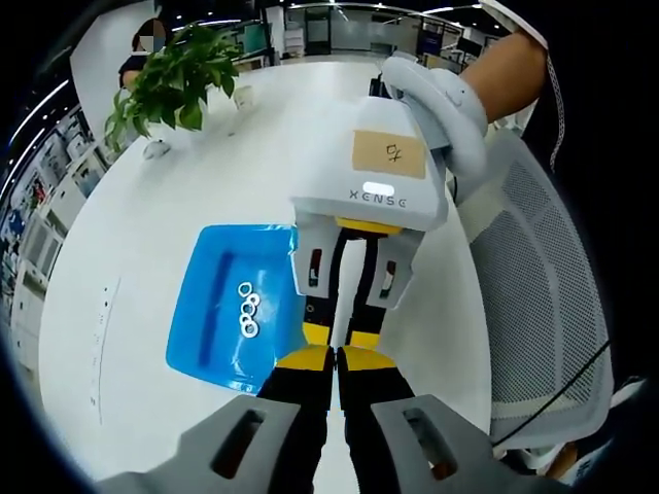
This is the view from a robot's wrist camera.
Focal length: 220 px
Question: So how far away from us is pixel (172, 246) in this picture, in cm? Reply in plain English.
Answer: Its depth is about 27.7 cm.

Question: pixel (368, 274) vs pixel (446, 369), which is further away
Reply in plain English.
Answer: Pixel (446, 369) is more distant.

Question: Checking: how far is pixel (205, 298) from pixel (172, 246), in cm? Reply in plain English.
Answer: About 13.6 cm apart.

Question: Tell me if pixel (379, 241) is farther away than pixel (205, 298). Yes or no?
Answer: No.

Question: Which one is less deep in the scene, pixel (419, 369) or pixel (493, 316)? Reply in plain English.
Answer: Pixel (419, 369) is closer.

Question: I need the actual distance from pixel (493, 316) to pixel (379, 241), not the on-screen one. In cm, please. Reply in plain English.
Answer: Looks like 26.4 cm.

